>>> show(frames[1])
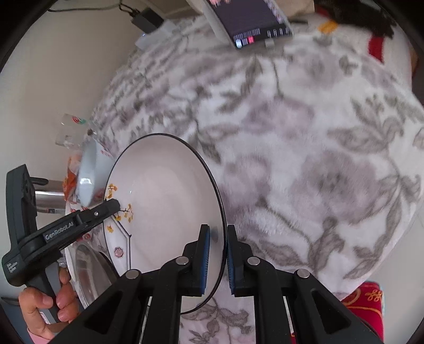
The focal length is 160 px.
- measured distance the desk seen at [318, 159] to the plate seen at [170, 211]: 141 mm
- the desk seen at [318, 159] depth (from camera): 108 mm
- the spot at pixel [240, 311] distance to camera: 125 mm
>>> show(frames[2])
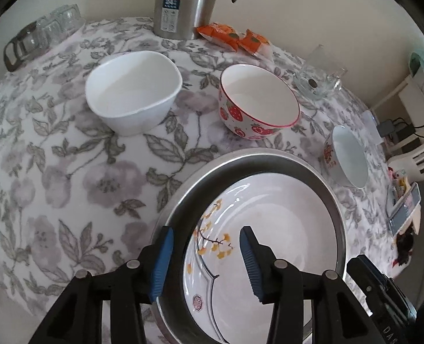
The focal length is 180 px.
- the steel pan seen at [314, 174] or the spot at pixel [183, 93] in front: The steel pan seen at [314, 174]
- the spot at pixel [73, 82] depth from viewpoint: 212 mm
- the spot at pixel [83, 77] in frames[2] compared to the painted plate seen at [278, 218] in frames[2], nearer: The painted plate seen at [278, 218] in frames[2]
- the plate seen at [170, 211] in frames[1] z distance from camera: 155 mm
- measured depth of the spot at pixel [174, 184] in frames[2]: 200 mm
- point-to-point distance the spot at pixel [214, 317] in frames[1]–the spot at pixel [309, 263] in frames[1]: 117 mm
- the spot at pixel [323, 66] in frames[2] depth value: 254 mm
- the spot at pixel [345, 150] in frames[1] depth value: 96 mm
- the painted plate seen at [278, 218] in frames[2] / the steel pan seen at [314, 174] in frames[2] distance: 67 mm
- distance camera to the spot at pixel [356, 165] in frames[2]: 253 mm
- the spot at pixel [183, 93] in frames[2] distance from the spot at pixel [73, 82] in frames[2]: 206 mm
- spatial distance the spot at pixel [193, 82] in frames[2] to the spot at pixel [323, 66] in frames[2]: 258 mm
